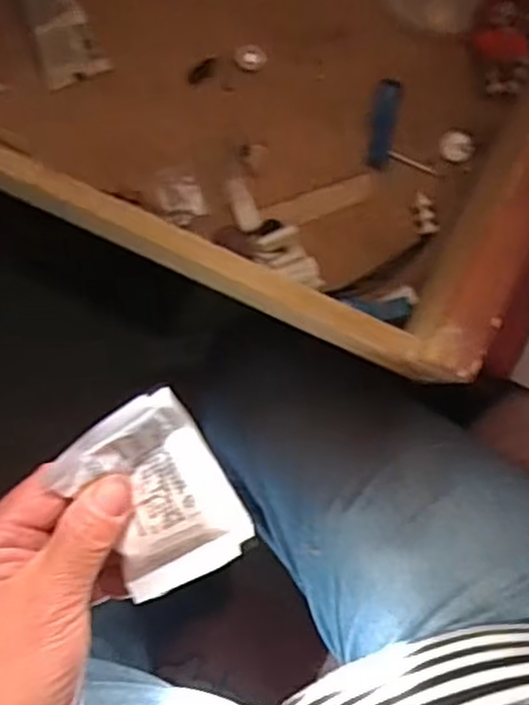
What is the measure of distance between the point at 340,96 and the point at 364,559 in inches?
10.84

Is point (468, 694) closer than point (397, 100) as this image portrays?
Yes

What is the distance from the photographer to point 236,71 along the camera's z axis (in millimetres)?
461

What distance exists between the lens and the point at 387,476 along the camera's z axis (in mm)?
444

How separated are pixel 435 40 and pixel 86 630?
1.237 feet

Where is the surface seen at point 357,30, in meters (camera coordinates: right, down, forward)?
(0.055, -0.186, 0.461)

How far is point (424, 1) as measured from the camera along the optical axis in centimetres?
45.6

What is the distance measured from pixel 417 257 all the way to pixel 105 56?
219mm

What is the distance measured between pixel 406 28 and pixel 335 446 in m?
0.251

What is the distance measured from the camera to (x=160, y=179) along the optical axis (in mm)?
447

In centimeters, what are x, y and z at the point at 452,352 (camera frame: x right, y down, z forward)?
(8.5, 0.0, 33.9)

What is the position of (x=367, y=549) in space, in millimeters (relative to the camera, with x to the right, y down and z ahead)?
(62, 118, 437)

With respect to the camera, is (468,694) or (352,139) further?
(352,139)

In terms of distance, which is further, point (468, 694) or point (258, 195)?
point (258, 195)

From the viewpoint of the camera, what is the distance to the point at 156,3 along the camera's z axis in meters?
0.466

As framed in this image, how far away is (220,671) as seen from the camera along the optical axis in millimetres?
952

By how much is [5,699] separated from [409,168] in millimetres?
354

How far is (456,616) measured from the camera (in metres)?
0.402

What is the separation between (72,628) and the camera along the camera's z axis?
0.262 metres

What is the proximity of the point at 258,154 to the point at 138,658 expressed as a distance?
1.496ft

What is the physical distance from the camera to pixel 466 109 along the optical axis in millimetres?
457
